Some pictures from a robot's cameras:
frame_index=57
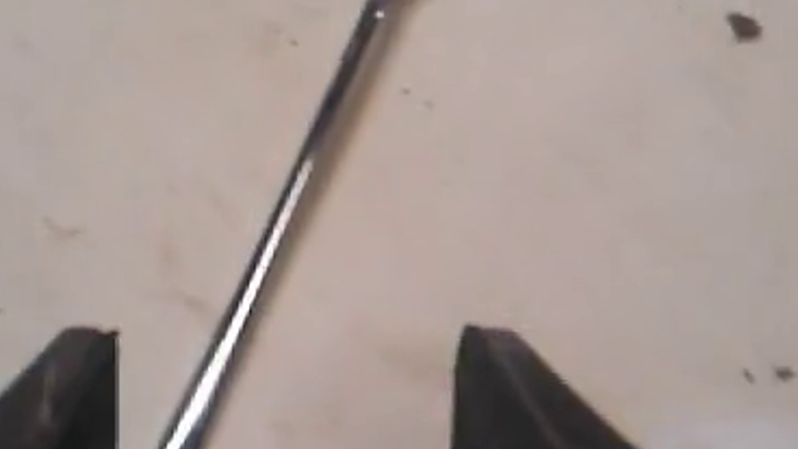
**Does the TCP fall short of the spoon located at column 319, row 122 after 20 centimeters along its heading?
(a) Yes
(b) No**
b

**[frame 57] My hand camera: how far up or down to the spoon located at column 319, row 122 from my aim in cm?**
Up: 0.1 centimeters.

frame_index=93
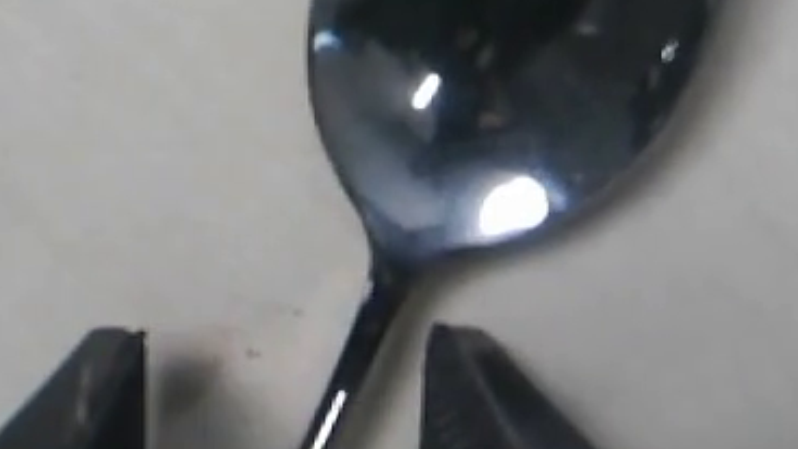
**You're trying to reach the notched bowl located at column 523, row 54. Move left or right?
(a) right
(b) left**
a

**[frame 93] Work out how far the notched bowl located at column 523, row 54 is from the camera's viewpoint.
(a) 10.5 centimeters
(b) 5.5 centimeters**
a

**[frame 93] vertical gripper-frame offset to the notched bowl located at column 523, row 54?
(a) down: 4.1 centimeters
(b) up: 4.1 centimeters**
b

